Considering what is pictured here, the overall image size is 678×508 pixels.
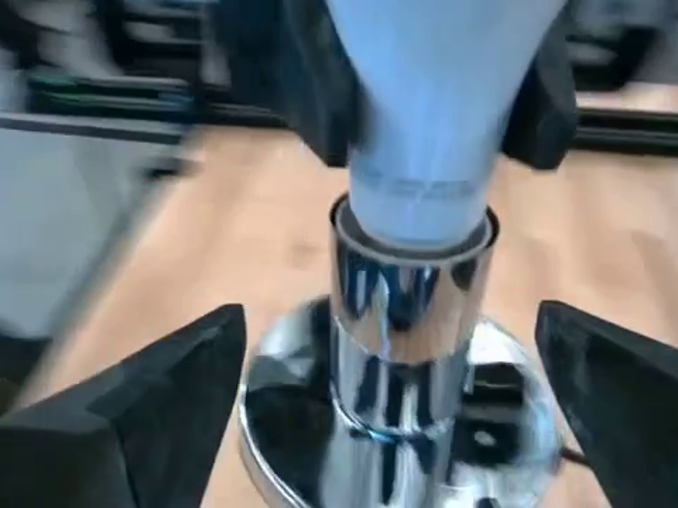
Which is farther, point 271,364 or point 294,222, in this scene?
point 294,222

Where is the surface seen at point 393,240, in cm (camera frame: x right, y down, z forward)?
(1.1, -0.3, 9.4)

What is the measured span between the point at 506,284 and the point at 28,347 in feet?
1.354

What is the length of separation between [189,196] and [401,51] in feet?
1.530

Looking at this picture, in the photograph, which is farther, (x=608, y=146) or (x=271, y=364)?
(x=608, y=146)

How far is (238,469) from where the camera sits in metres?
0.311

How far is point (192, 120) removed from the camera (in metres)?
0.598

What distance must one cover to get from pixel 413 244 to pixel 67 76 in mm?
706

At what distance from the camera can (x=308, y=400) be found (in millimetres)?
158

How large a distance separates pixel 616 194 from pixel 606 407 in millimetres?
498

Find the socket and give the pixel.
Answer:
(393, 402)

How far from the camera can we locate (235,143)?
1.864 ft

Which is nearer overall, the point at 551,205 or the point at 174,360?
the point at 174,360

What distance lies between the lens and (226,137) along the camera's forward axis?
0.577 metres

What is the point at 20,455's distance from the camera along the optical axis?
0.141 feet

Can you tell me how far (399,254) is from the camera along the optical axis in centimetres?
9.5

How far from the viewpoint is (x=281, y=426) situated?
0.505 ft

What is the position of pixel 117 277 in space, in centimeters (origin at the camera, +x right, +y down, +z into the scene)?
(-20.5, 2.2, 42.7)
